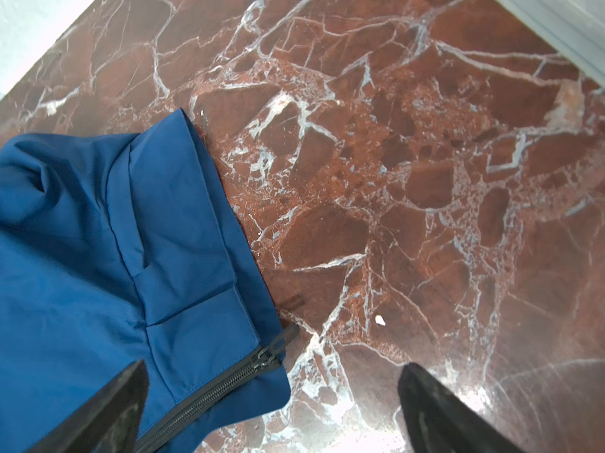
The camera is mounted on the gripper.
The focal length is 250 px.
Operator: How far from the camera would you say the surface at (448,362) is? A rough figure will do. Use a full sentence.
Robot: From the look of it, the surface at (448,362) is 7 in from the camera.
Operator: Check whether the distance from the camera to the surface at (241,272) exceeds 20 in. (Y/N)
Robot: N
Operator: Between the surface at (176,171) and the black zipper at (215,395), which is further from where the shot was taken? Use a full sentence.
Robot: Of the black zipper at (215,395) and the surface at (176,171), the one with the larger depth is the surface at (176,171).
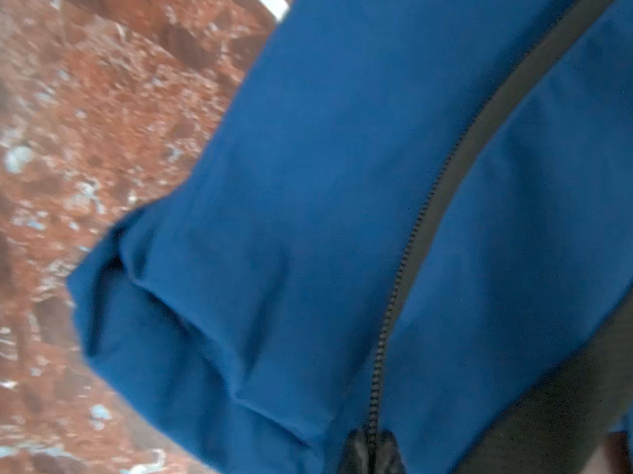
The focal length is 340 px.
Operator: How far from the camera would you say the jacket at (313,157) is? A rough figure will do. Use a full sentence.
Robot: From the look of it, the jacket at (313,157) is 4 in from the camera.
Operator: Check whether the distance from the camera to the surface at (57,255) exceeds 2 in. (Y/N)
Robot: Y
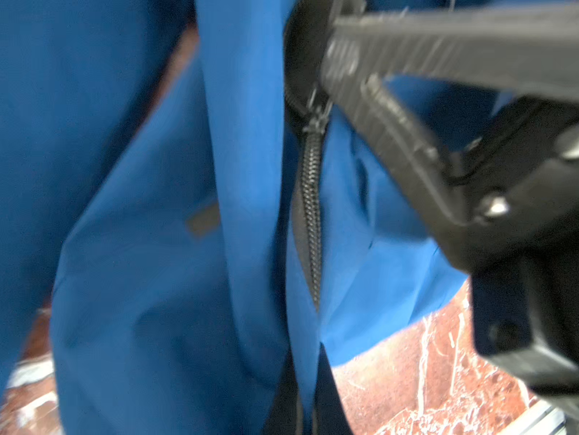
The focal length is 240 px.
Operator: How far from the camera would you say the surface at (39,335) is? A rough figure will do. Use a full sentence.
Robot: From the look of it, the surface at (39,335) is 6 in from the camera.
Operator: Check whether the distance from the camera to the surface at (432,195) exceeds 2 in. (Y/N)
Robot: Y
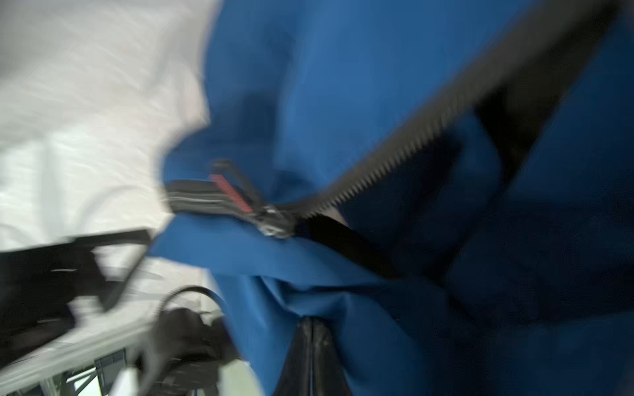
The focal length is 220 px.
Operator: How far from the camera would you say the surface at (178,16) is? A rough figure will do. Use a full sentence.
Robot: From the look of it, the surface at (178,16) is 16 in from the camera.
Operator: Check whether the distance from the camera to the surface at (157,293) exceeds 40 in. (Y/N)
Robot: N
